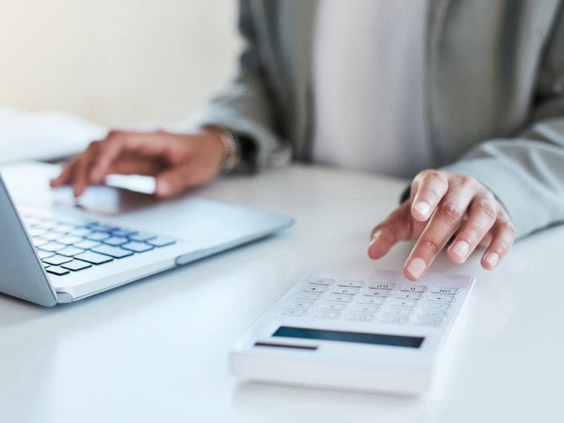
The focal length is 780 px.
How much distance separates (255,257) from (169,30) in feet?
4.77

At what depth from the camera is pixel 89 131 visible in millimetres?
1137

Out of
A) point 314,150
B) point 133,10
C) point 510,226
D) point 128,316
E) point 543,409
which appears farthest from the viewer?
point 133,10

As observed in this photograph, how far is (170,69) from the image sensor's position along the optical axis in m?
2.03

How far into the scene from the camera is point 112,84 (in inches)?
82.9

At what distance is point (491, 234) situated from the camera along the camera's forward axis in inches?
25.4

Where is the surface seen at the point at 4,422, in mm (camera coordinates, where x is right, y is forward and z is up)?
(-139, 392, -106)

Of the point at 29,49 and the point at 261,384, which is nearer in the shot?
the point at 261,384

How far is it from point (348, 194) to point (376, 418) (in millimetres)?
501

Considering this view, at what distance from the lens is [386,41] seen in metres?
1.02

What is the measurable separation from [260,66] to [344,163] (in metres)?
0.23

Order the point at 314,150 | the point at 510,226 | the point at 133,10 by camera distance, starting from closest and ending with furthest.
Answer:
the point at 510,226 < the point at 314,150 < the point at 133,10

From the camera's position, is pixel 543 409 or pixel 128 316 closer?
pixel 543 409

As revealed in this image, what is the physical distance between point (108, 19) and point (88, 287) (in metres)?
1.65

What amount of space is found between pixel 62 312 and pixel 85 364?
9 cm

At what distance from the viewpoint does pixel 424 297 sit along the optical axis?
0.51 meters

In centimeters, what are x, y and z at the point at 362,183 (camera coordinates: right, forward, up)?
(10, 93, 3)

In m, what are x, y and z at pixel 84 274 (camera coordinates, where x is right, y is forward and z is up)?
(-0.14, 0.56, -0.04)

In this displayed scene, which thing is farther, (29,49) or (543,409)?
(29,49)

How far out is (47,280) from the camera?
514 millimetres

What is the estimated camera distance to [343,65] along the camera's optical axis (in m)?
1.06

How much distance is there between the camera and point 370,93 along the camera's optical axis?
1.05m

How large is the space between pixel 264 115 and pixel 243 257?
0.51 meters
